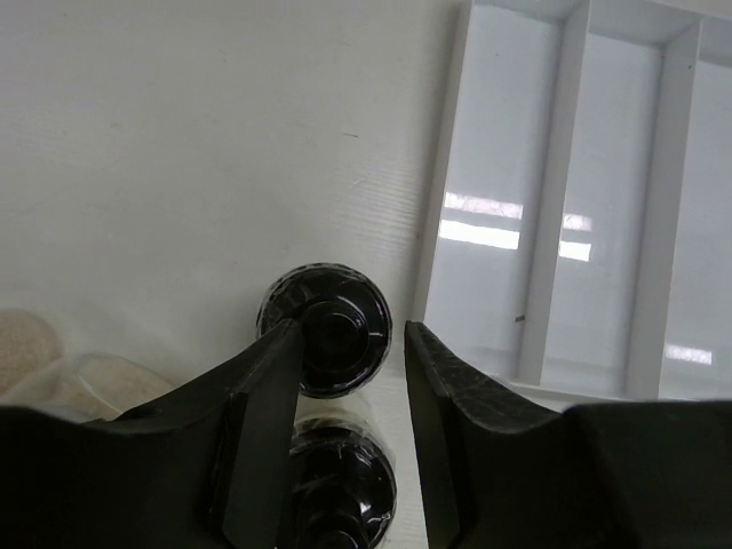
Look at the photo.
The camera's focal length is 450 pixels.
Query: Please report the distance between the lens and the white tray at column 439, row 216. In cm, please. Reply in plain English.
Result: The estimated depth of the white tray at column 439, row 216 from the camera is 28.1 cm.
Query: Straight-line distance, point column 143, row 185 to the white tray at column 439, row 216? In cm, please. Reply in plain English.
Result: A straight line from point column 143, row 185 to the white tray at column 439, row 216 would be 18.9 cm long.
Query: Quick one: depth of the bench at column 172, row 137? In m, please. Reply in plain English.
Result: From the viewpoint of this photo, the bench at column 172, row 137 is 0.286 m away.
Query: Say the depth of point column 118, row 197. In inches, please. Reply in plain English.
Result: In this image, the depth of point column 118, row 197 is roughly 11.0 in.
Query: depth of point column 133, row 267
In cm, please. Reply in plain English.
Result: From the lens, point column 133, row 267 is about 28.0 cm away.
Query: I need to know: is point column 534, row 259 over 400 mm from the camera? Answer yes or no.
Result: No.
